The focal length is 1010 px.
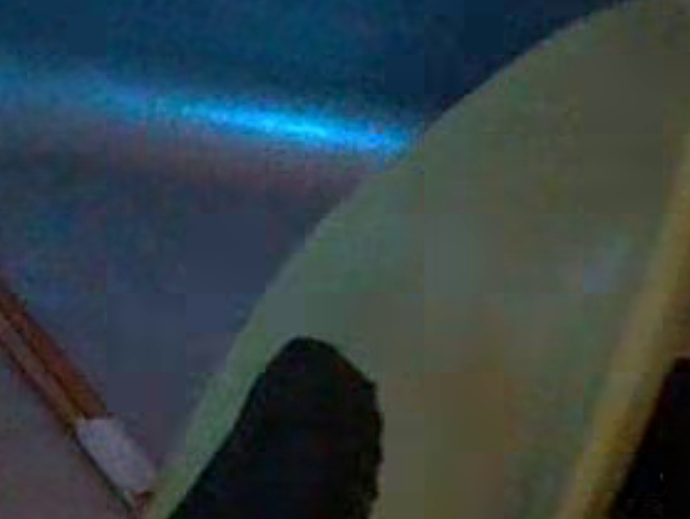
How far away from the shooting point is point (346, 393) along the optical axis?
8.8 centimetres

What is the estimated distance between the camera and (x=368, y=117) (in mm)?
347

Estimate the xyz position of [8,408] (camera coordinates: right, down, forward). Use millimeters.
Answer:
(-103, 46, 307)

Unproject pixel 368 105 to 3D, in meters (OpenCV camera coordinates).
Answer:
(0.008, -0.053, 0.345)

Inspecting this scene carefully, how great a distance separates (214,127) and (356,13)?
0.067m

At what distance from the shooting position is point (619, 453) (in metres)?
0.076

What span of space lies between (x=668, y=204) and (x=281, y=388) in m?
0.038

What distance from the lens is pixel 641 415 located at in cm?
7.7

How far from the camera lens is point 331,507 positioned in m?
0.073

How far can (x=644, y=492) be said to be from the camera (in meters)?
0.082

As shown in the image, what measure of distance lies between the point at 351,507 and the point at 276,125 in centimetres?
28.7

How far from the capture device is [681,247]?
3.22 inches

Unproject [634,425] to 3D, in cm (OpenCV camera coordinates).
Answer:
(2.3, 1.3, 7.7)

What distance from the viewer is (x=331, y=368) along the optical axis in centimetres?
9.3

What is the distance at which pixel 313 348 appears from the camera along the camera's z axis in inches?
3.86
